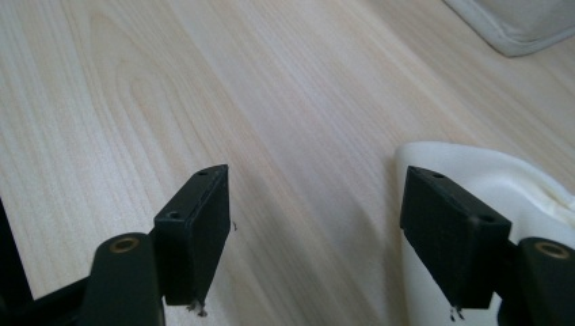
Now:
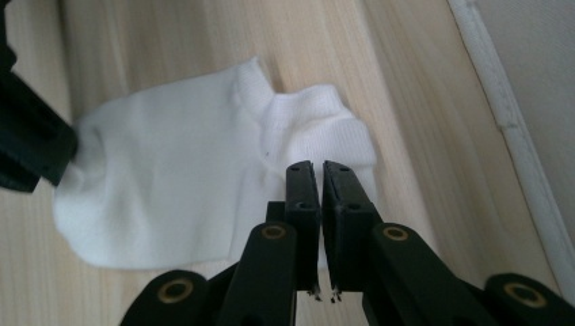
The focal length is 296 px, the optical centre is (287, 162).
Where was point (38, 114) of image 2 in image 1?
moved
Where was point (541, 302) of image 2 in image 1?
on the gripper
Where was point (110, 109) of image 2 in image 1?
out of view
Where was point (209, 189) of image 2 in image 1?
out of view
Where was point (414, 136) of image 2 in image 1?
out of view
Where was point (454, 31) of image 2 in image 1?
out of view
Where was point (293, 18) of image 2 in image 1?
out of view
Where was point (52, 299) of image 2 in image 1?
[20, 45]
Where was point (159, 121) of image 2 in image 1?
out of view
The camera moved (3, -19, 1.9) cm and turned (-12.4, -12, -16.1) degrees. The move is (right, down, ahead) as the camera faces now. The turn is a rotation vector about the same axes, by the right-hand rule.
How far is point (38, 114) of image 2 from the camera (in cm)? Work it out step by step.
Match in image 1: it moved, so can't triangulate
Depth by eye ≈ 10.8 cm
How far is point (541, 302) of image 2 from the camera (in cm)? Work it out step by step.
Match in image 1: it moves with the camera, so can't triangulate
Depth by eye ≈ 5.0 cm
